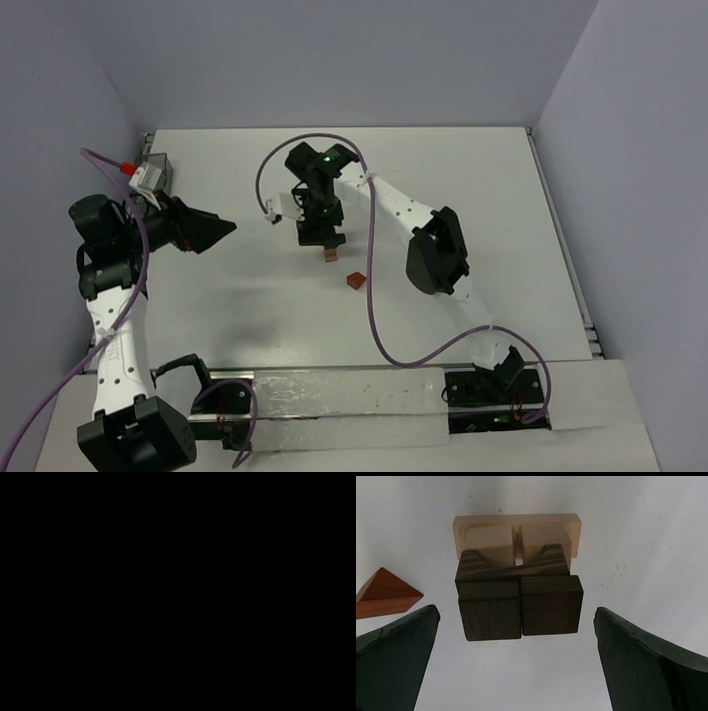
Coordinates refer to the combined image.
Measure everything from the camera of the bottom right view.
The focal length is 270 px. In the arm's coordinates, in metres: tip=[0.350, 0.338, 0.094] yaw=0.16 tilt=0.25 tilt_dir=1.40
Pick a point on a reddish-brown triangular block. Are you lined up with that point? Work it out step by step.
Reddish-brown triangular block: pixel (380, 595)
Where the gripper would land: (515, 610)
Offset right in the picture ≈ -0.100 m
Offset up in the picture ≈ -0.028 m, ignoring height (the point only appears above the landing spot because of the viewpoint)
Picture right, in the arm's axes = (cos(yaw), sin(yaw)) = (cos(0.16), sin(0.16)) = (0.987, 0.159)
Picture up, in the arm's axes = (-sin(yaw), cos(yaw)) = (-0.159, 0.987)
Move = offset right × picture right + offset up × picture up = -0.100 × (0.987, 0.159) + (-0.028) × (-0.159, 0.987) = (-0.094, -0.044) m
New position = tip + move = (0.350, 0.338) + (-0.094, -0.044) = (0.256, 0.294) m
Length of the move = √((-0.094)² + (-0.044)²) = 0.104 m
Lined up (within 0.02 m)? 0.104 ≥ 0.02, so no
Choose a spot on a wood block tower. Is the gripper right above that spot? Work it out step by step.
Wood block tower: pixel (518, 574)
Where the gripper would land: (515, 610)
Offset right in the picture ≈ 0.002 m
Offset up in the picture ≈ 0.019 m
Picture right, in the arm's axes = (cos(yaw), sin(yaw)) = (cos(0.16), sin(0.16)) = (0.987, 0.159)
Picture up, in the arm's axes = (-sin(yaw), cos(yaw)) = (-0.159, 0.987)
Move = offset right × picture right + offset up × picture up = 0.002 × (0.987, 0.159) + 0.019 × (-0.159, 0.987) = (-0.001, 0.019) m
New position = tip + move = (0.350, 0.338) + (-0.001, 0.019) = (0.349, 0.357) m
Length of the move = √((-0.001)² + 0.019²) = 0.019 m
Lined up (within 0.02 m)? 0.019 < 0.02, so yes
